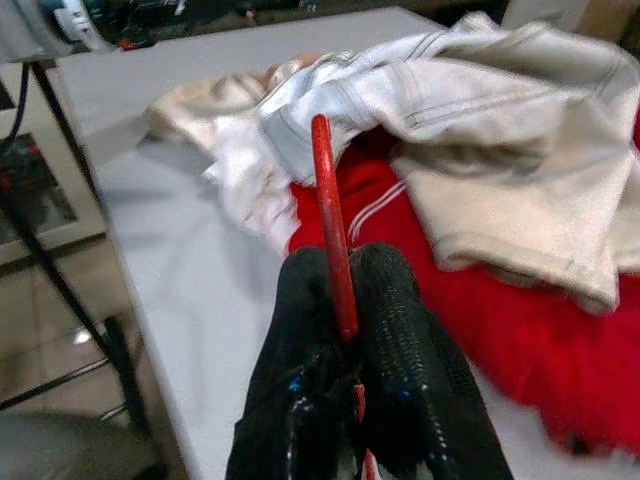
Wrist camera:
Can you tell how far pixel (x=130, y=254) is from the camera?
approximately 28.8 centimeters
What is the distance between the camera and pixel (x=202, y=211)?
approximately 32.6 centimeters
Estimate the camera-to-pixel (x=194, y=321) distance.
approximately 25.3 centimeters
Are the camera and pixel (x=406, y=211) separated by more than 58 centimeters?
no
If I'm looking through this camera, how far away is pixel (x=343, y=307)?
approximately 6.7 centimeters
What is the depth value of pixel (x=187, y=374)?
approximately 22.7 centimeters
